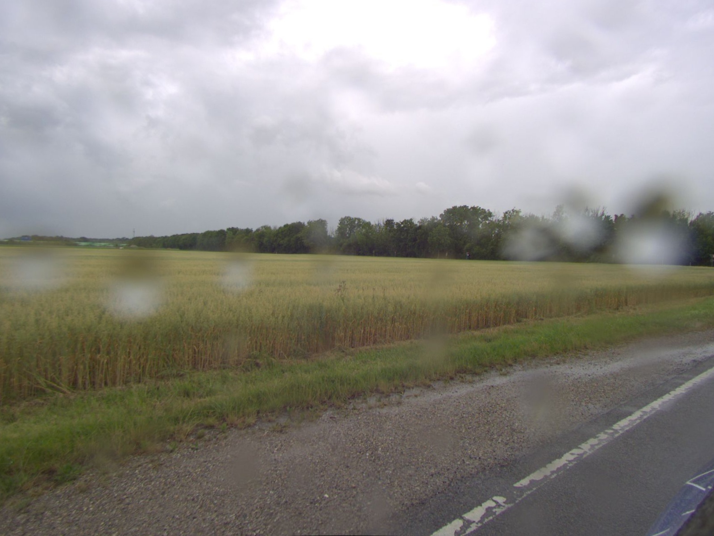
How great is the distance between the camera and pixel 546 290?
14.5 meters

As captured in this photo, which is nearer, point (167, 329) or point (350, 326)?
point (167, 329)

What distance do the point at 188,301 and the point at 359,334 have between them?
3.38 m

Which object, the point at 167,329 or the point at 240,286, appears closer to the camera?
the point at 167,329

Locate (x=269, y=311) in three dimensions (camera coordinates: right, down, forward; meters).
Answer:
(-1.57, 0.77, 7.95)

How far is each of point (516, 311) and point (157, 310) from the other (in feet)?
32.3

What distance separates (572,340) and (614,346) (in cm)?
71

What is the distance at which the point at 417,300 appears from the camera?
10429 mm

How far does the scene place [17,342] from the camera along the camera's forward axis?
532 centimetres

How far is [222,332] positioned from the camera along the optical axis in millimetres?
7658

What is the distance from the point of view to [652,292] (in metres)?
20.8

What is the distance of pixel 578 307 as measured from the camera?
15520mm

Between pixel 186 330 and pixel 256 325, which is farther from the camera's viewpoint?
pixel 256 325

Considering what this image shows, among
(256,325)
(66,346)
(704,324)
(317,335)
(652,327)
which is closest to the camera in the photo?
(66,346)

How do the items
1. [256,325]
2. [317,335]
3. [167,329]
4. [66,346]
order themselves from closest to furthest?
[66,346], [167,329], [256,325], [317,335]

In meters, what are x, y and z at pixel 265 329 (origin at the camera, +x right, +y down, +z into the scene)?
(-1.60, 1.04, 7.73)

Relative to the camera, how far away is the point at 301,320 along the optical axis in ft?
28.1

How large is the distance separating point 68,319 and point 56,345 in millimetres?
462

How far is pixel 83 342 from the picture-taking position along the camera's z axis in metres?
6.16

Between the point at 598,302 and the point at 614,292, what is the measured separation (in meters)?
1.14

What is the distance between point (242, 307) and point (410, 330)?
3993 millimetres

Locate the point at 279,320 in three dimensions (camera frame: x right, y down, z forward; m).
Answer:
(-1.36, 0.89, 7.71)

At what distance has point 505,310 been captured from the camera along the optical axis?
12.7 meters
